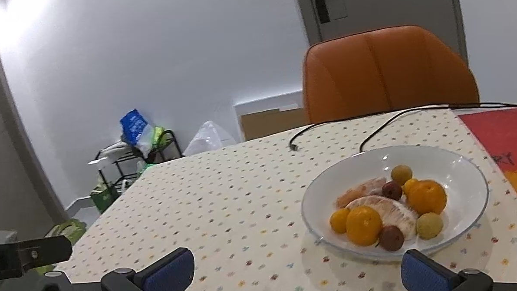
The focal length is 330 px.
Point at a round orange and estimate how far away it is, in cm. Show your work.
Location: (364, 223)
Edges: (346, 226), (382, 226)
Span in pixels = 382 − 346 = 36 px
Real span ≈ 3.5 cm
Depth = focal length × real span / span in pixels = 330 × 3.5 / 36 = 32.1 cm
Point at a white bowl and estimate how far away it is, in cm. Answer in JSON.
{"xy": [461, 177], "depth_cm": 34.1}
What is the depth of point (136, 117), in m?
1.885
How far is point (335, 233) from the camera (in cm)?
33.7
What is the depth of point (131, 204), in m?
0.569
